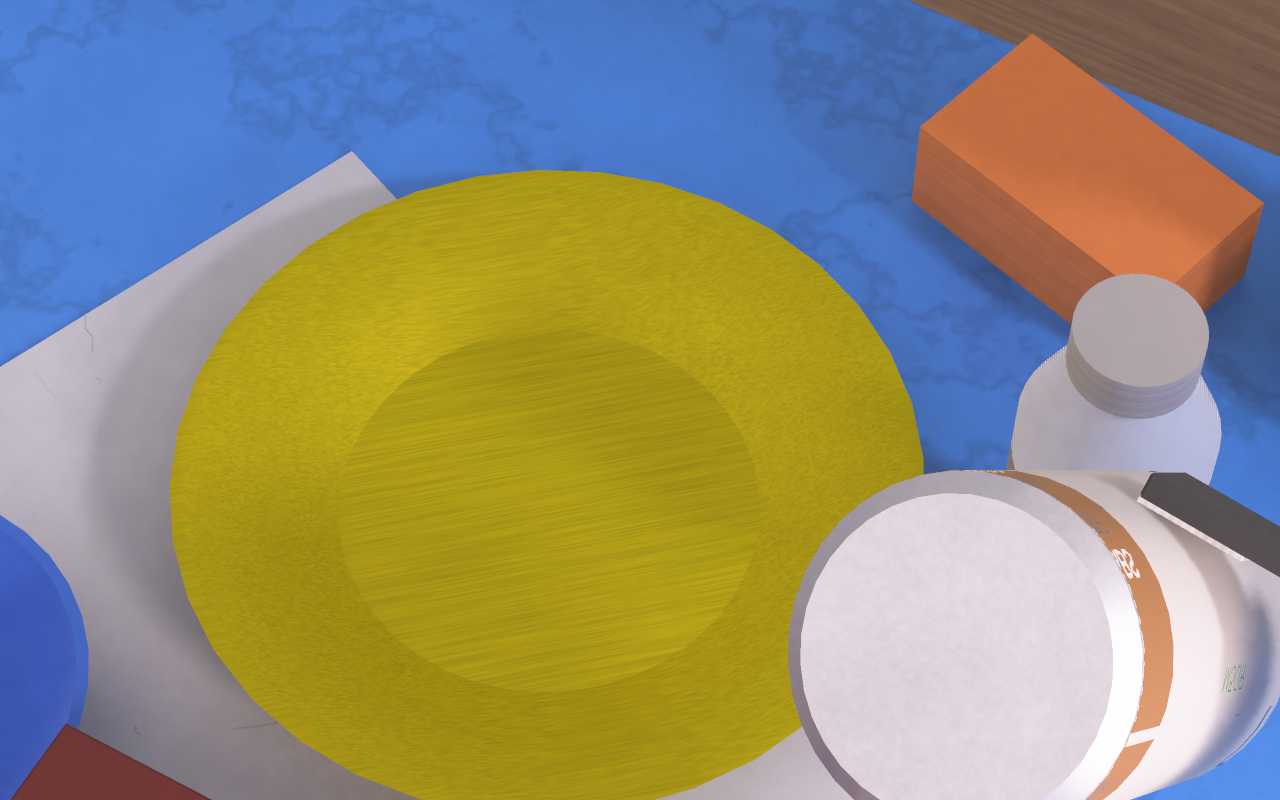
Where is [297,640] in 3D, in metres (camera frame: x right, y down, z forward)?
(-0.084, 0.059, 0.791)

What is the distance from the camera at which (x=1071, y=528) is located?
21.96 inches

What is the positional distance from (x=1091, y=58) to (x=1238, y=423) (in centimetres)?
94.1

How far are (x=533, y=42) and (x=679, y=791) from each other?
0.814 ft

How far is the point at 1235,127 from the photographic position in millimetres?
1732

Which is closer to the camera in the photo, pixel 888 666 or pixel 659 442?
pixel 888 666

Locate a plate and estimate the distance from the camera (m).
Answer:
(531,485), 0.826 m

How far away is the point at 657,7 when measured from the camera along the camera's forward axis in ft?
3.010

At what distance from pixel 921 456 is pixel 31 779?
0.236 m

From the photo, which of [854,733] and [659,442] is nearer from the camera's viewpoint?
[854,733]

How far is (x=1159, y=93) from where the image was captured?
1.744 meters

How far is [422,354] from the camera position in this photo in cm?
84.6

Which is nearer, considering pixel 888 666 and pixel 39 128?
pixel 888 666

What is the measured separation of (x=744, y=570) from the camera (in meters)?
0.812

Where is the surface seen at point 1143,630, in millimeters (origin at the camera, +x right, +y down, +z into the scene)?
(87, 40, 556)

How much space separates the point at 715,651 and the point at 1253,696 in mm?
191

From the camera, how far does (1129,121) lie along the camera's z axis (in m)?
0.853

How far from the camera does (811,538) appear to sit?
2.658 ft
